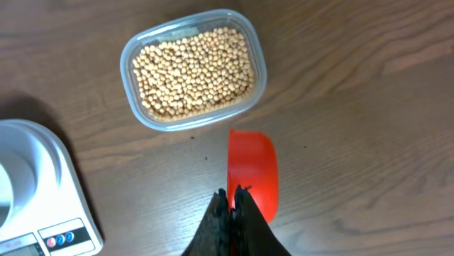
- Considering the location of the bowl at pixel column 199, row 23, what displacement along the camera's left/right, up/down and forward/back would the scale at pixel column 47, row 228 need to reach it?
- 0.225 m to the right, then 0.262 m up, then 0.066 m back
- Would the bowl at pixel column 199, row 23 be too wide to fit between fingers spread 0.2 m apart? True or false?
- false
